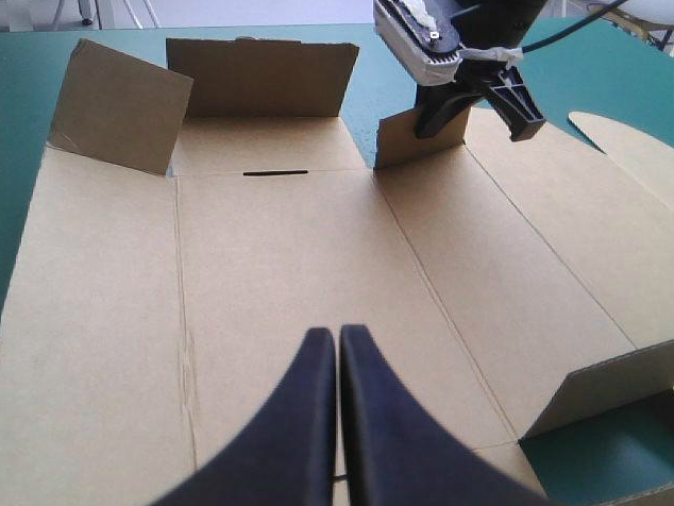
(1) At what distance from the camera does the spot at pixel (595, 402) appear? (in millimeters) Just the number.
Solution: 310
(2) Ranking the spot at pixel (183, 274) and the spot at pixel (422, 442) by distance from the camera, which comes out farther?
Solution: spot at pixel (183, 274)
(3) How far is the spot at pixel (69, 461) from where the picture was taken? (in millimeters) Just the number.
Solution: 272
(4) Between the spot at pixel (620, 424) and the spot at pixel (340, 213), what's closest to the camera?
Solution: spot at pixel (620, 424)
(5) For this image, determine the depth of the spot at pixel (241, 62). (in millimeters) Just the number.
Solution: 492
